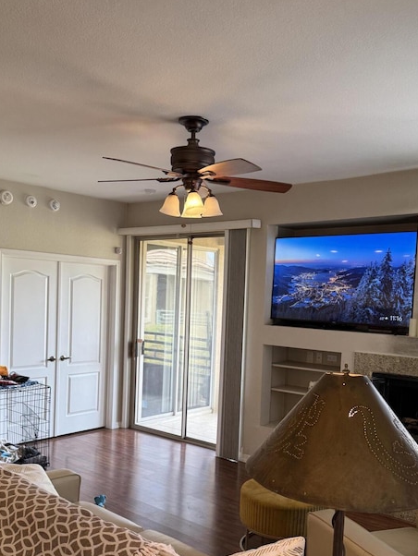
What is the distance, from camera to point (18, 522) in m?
1.92

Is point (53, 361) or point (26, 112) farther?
point (53, 361)

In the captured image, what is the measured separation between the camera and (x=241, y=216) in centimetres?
571

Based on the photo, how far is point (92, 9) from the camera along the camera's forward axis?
2226 millimetres

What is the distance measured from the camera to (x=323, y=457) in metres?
1.16

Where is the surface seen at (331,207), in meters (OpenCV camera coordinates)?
(1.11, -0.63, 5.06)

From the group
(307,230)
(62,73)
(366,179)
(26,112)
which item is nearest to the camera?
(62,73)

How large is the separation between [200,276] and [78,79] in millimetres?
3528

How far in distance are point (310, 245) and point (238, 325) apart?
1094 mm

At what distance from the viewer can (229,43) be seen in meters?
2.45

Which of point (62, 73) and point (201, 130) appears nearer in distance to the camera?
point (62, 73)

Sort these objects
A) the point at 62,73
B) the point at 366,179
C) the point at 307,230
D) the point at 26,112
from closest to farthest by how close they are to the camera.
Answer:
1. the point at 62,73
2. the point at 26,112
3. the point at 366,179
4. the point at 307,230

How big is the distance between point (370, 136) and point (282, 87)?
1033mm

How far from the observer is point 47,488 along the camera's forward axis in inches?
98.3

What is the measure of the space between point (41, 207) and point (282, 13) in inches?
172

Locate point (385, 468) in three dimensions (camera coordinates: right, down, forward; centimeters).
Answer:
(37, 40, 114)

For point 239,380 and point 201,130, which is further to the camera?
point 239,380

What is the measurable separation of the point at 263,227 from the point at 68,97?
275 cm

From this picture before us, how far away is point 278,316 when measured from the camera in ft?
18.0

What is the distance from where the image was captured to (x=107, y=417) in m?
6.66

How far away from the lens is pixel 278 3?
2.10 m

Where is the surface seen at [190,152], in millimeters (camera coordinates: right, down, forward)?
(-110, -737, 3370)

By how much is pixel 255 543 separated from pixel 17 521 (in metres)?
2.17
